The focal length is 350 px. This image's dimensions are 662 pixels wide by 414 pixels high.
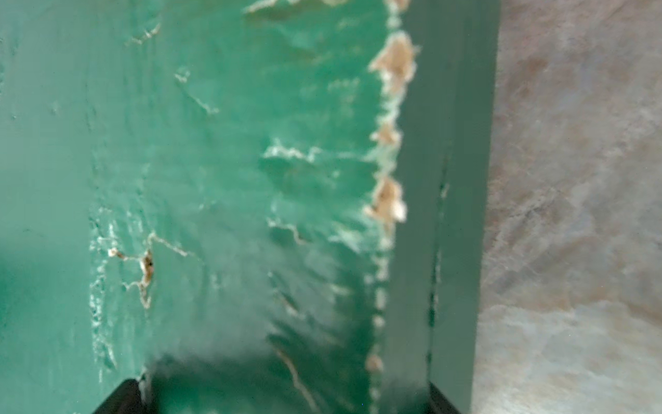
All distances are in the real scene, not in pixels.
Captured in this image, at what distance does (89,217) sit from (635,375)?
0.668 ft

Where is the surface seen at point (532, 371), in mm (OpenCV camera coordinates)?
(85, 66, 165)

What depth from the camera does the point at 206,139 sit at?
68 millimetres

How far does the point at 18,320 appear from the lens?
14.4 cm

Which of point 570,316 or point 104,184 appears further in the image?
point 570,316

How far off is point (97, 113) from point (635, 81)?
0.19 meters

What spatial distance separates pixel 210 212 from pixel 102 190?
5.0cm

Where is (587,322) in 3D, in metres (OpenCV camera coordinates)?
(0.101, 0.043, 0.157)

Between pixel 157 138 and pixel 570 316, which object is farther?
pixel 570 316

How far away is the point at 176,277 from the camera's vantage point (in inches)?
3.12

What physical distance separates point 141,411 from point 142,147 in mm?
64

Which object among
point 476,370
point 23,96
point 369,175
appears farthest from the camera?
point 476,370

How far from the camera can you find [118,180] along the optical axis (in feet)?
0.29

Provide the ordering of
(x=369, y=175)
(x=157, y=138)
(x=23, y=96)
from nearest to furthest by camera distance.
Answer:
1. (x=369, y=175)
2. (x=157, y=138)
3. (x=23, y=96)

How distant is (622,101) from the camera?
153 mm

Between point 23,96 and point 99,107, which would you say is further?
point 23,96

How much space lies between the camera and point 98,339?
0.10 m

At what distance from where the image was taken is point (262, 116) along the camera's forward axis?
6.1 centimetres

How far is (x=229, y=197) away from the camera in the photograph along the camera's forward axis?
0.07m

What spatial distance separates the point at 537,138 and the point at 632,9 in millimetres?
53

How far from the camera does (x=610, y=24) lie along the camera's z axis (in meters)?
0.15

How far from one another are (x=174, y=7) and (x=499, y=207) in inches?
6.02

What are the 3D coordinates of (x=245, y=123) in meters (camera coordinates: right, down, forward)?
(-0.016, -0.015, 0.063)
